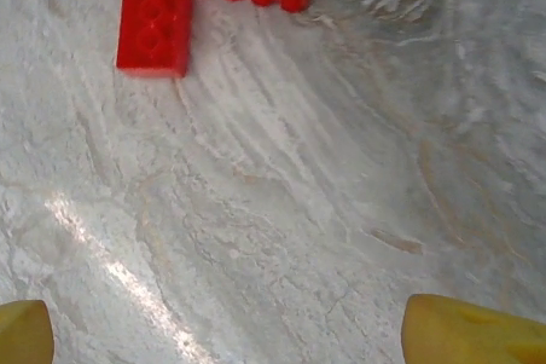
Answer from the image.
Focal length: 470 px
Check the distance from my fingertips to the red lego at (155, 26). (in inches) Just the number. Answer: 7.0
